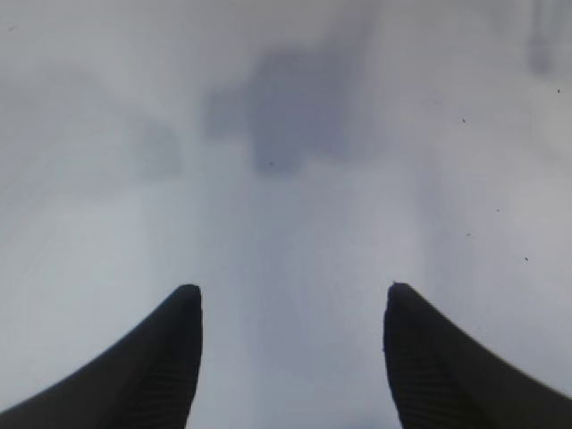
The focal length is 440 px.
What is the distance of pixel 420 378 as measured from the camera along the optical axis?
0.304 feet

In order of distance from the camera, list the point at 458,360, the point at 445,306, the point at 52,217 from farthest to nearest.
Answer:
the point at 445,306, the point at 52,217, the point at 458,360

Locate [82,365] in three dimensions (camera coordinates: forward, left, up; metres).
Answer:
(0.229, 0.105, -0.086)

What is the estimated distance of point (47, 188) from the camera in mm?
215

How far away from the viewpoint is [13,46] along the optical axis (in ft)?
0.669

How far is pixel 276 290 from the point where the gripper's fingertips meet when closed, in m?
0.126

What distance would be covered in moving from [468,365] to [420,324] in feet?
0.051

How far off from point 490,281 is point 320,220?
11.6cm

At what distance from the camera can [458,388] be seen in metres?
0.073

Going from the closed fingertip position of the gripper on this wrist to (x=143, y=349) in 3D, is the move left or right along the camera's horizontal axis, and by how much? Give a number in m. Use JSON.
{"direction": "left", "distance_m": 0.030}

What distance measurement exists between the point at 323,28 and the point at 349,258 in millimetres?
126

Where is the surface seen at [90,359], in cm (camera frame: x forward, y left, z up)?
(23.0, 10.1, -8.3)

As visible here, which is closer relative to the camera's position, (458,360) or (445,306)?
(458,360)

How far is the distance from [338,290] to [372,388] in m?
0.066

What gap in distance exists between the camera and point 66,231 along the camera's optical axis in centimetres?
21.9

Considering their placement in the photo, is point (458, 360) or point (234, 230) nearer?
point (458, 360)

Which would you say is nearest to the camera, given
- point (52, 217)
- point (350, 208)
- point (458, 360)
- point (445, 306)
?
point (458, 360)

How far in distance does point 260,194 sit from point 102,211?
80mm

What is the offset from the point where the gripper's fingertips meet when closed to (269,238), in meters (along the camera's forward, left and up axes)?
(0.120, 0.011, 0.011)

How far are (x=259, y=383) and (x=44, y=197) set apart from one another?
0.495 ft

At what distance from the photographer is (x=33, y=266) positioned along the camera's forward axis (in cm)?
21.8

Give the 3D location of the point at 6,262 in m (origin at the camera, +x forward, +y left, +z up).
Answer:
(0.216, 0.136, -0.030)

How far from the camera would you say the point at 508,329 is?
0.919 feet

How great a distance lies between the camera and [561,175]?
0.272 m

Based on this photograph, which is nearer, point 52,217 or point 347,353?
point 52,217

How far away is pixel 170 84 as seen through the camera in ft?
0.721

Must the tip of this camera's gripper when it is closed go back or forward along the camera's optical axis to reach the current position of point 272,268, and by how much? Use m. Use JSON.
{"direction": "forward", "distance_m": 0.123}
